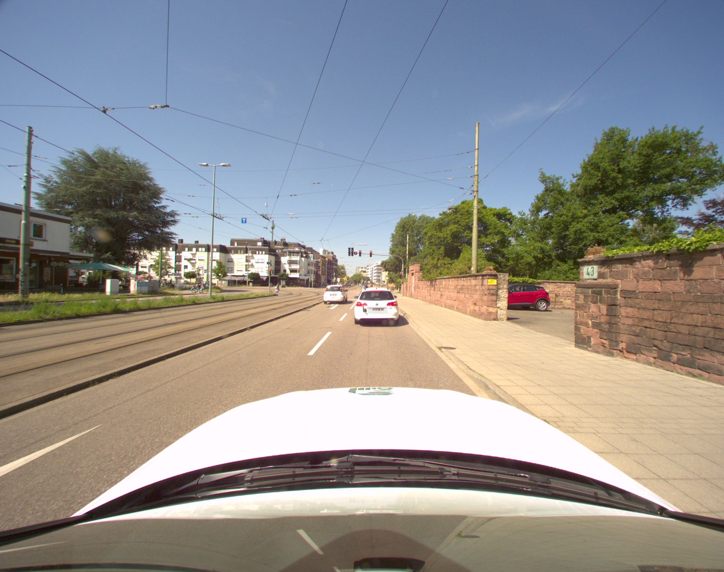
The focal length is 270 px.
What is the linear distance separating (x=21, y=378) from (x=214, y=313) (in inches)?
372

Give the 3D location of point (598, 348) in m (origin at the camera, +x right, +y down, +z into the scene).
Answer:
(5.04, 1.38, 5.89)

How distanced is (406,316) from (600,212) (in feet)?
91.2

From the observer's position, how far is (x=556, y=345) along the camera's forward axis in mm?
6561

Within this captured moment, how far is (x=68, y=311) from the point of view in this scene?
10304 millimetres

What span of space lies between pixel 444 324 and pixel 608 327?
515 cm

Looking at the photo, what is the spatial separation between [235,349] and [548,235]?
3268 centimetres

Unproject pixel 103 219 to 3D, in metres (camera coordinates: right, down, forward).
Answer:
(-33.94, -8.21, 34.84)

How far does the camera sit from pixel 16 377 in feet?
14.1

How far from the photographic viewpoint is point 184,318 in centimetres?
1131

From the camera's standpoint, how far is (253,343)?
7.29 metres

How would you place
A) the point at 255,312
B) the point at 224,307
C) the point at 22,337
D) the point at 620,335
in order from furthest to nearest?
1. the point at 224,307
2. the point at 255,312
3. the point at 22,337
4. the point at 620,335

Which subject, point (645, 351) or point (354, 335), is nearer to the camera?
point (645, 351)

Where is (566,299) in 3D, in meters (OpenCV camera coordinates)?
(4.98, 0.38, 6.77)

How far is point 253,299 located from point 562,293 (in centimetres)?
2335

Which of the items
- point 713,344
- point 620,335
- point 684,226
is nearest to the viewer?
point 713,344

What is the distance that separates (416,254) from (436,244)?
29.7 feet

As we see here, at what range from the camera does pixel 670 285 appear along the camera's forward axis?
14.9 feet

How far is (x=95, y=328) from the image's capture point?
340 inches

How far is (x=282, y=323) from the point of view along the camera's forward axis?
1155 cm

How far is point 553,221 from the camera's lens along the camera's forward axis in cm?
2638

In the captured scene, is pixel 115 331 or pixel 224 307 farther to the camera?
pixel 224 307

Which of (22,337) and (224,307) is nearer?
(22,337)
